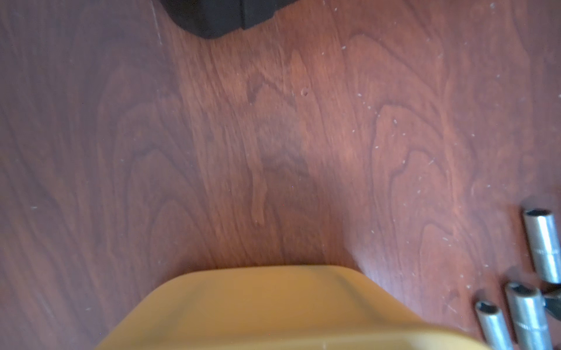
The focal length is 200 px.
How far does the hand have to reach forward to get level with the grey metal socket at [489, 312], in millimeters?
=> 15 millimeters
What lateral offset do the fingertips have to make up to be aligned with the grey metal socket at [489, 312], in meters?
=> Right by 0.141 meters
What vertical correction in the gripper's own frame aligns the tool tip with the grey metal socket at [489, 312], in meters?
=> Down by 0.044 meters
